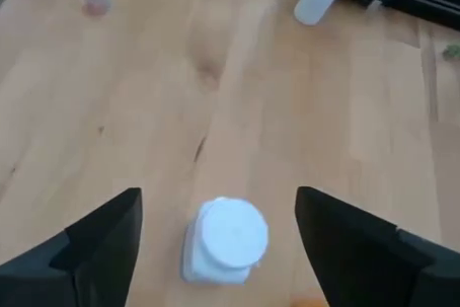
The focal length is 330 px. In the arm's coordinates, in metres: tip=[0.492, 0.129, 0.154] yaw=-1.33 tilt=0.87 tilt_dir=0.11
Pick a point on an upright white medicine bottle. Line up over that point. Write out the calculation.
Upright white medicine bottle: at (225, 241)
Going straight down, the gripper lands at: (173, 271)
Offset right in the image ≈ 0.020 m
Offset up in the image ≈ 0.005 m
Image right, in the arm's axes = (cos(yaw), sin(yaw)) = (cos(-1.33), sin(-1.33)) = (0.238, -0.971)
Image up, in the arm's axes = (-sin(yaw), cos(yaw)) = (0.971, 0.238)
Move = offset right · image right + offset up · image up = 0.020 · (0.238, -0.971) + 0.005 · (0.971, 0.238) = (0.010, -0.018) m
New position = tip + move = (0.492, 0.129) + (0.010, -0.018) = (0.502, 0.111) m
Distance to move = √(0.010² + (-0.018)²) = 0.021 m
Lined up to begin with (within 0.02 m)? 0.021 ≥ 0.02, so no
